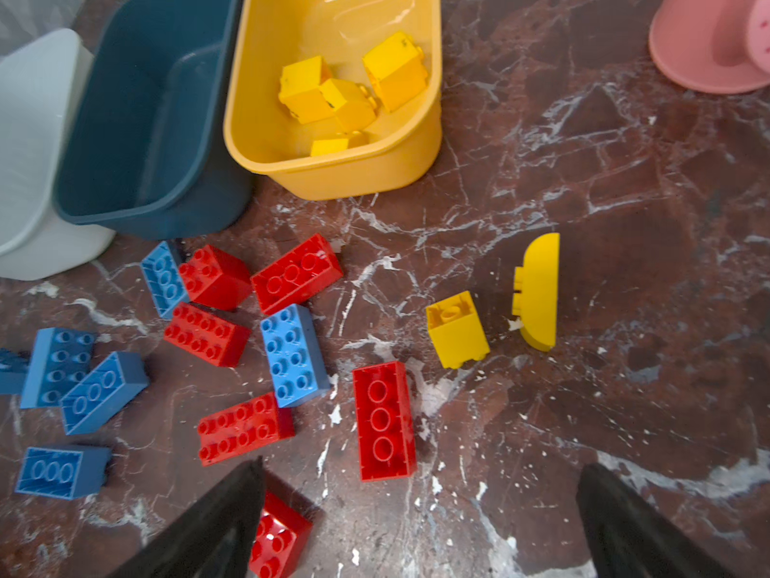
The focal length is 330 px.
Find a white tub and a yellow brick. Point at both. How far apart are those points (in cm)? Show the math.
White tub: pixel (57, 61), depth ≈ 36.9 cm
Yellow brick: pixel (397, 73), depth ≈ 25.7 cm
Difference across the image ≈ 40.0 cm
Depth difference = 36.9 − 25.7 = 11.2 cm
Distance = √(difference across the image² + depth difference²) = √(40.0² + 11.2²) = 41.5 cm
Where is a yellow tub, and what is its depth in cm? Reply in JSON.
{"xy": [288, 31], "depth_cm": 31.1}
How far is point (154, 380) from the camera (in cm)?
28.4
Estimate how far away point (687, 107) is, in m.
0.225
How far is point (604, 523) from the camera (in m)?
0.080
